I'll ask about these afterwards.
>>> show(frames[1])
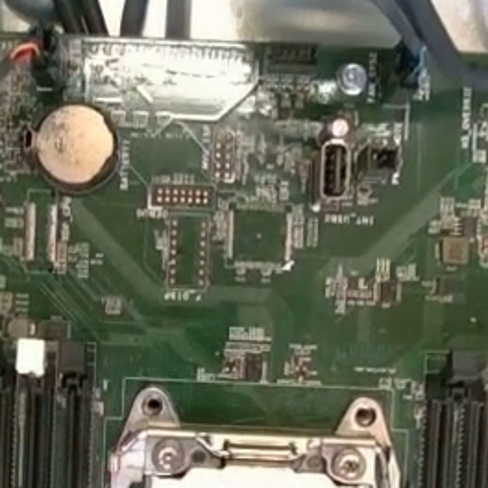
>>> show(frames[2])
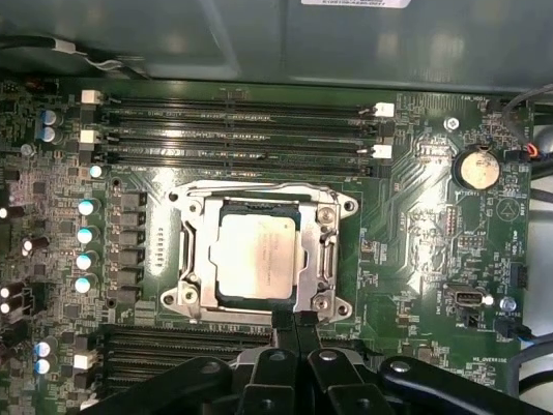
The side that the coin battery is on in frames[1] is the left.
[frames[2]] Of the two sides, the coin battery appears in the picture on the right.
